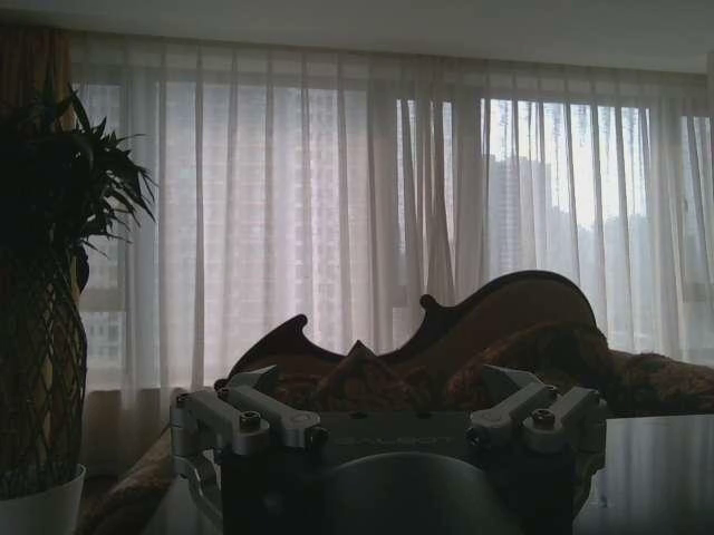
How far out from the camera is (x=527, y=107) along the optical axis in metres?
2.657

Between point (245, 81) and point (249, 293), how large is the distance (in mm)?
1162

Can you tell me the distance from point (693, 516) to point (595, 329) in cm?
149.7

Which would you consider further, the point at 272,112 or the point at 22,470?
the point at 272,112

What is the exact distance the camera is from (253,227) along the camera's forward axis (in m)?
2.370

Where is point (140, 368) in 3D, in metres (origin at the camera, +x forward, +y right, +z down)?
(2.263, -1.129, 0.504)

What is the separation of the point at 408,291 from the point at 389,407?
1.099m

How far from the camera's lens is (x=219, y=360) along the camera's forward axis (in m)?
2.315

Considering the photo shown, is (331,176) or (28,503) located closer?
(28,503)

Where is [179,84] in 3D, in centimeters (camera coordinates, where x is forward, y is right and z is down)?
(234.5, -96.0, -100.9)

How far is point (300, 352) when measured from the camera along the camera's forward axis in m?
1.810

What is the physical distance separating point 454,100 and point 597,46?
77.1 cm

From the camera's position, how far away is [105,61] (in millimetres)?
2299

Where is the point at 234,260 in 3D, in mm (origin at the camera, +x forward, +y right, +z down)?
(2349, -657, -60)

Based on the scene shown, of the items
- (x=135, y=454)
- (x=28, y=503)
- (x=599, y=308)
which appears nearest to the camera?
(x=28, y=503)

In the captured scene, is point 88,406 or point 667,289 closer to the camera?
point 88,406

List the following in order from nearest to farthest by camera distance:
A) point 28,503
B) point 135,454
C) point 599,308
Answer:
point 28,503, point 135,454, point 599,308

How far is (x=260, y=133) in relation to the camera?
2.396m

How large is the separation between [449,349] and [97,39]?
235.5 cm

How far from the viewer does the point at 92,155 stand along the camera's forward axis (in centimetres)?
140.5

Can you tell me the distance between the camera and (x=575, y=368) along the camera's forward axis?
5.345ft

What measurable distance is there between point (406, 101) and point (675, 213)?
1850 millimetres

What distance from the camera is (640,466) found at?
49.3cm
